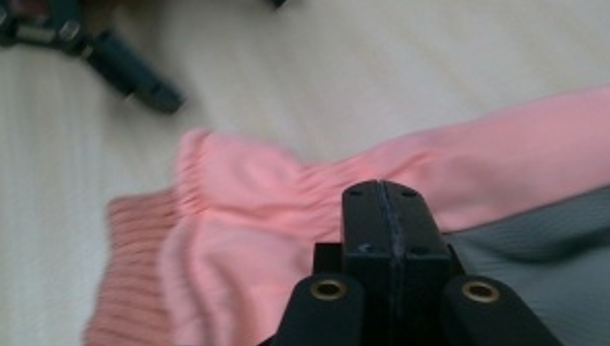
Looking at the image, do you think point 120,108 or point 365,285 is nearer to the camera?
point 365,285

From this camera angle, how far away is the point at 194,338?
0.446 ft

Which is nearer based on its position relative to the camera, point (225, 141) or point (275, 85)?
point (225, 141)

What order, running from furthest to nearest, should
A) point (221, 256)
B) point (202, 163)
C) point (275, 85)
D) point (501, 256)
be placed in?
point (275, 85)
point (202, 163)
point (221, 256)
point (501, 256)

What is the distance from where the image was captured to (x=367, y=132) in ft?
0.62

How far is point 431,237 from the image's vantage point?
83 millimetres

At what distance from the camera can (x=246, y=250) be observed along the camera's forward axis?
0.531 ft

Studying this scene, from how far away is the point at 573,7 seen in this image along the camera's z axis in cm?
21.2

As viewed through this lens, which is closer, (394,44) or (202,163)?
(202,163)

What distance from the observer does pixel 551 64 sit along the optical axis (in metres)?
0.20

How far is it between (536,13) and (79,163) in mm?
226

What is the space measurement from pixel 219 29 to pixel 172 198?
0.332ft

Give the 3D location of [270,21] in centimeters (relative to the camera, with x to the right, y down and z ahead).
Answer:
(-1.7, -7.9, 23.7)

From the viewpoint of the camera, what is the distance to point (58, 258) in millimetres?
180

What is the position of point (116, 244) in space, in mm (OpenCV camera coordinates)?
(-73, 28, 179)

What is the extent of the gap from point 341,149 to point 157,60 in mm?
111

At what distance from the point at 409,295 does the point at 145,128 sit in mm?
165

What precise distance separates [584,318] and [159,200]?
15.7 cm

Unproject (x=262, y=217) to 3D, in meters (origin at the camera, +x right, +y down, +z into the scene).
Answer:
(-0.016, 0.017, 0.171)

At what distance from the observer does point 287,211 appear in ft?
0.56

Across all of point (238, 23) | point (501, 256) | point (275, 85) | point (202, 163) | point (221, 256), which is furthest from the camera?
point (238, 23)

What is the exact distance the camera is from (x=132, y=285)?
16.7 centimetres

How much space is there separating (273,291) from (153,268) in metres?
0.05
